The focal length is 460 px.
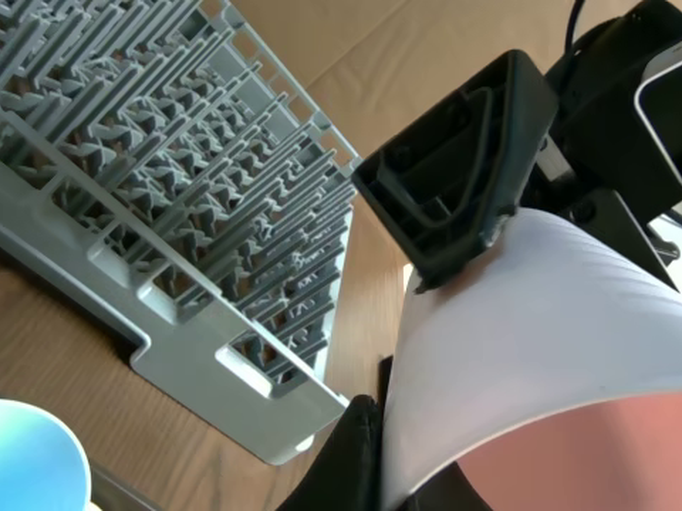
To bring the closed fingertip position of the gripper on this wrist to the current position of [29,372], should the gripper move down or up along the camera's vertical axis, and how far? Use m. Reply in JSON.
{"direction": "down", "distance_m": 0.040}

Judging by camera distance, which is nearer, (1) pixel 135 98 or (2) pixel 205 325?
(2) pixel 205 325

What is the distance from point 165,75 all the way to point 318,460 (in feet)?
1.820

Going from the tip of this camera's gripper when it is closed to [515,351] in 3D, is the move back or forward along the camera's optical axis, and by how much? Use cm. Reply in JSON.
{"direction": "back", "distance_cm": 3.7}

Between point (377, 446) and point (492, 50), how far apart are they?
81.0cm

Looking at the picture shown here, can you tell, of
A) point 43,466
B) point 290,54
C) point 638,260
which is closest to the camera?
point 638,260

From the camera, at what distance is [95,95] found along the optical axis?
43.9 cm

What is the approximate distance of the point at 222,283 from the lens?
477 millimetres

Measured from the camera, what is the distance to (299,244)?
1.870 ft

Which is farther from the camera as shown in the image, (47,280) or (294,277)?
(294,277)

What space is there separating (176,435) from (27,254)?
16.3 centimetres

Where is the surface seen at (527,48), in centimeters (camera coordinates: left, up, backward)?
(-31.2, 34.6, -74.3)

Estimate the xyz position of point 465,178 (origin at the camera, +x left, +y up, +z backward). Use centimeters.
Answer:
(-3.6, 2.2, -13.0)

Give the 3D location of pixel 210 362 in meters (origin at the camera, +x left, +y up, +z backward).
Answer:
(0.096, -0.080, -0.352)

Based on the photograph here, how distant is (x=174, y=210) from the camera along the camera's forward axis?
457 mm

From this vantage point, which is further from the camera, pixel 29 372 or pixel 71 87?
pixel 71 87

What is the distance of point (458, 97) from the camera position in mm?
126

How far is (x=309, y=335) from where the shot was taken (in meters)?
0.492

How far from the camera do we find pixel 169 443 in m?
0.350

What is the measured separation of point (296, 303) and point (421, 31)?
1.663 feet

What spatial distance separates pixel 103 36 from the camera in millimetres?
485

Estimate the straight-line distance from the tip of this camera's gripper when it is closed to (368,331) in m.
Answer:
0.607

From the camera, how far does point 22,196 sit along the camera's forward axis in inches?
11.48

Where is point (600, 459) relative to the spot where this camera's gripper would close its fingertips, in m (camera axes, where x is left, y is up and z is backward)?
(-0.053, -0.014, -0.007)

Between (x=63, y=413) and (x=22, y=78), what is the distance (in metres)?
0.288

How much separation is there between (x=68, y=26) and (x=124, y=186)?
15.2cm

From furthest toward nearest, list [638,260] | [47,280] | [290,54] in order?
[290,54]
[47,280]
[638,260]
